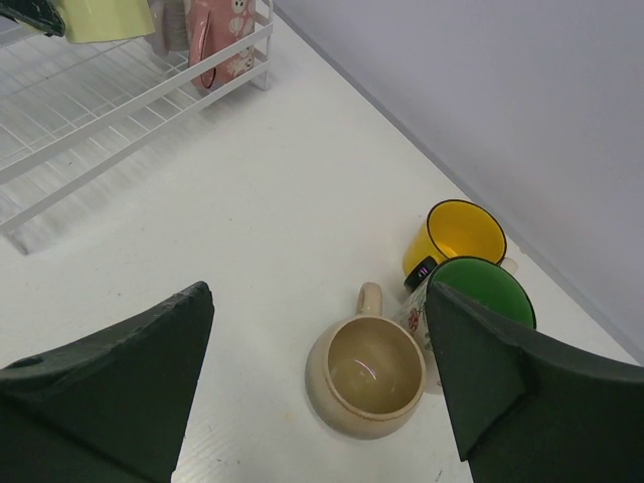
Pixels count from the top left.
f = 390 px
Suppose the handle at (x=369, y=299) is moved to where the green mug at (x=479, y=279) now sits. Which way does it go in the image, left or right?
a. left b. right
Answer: b.
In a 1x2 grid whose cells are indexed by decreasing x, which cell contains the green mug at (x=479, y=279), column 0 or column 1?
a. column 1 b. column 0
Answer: b.
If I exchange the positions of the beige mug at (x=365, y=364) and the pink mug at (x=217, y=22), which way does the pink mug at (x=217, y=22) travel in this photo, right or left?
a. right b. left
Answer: a.
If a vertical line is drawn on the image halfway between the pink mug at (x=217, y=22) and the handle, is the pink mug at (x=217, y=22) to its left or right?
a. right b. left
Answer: b.
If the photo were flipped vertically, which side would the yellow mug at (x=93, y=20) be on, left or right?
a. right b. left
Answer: b.
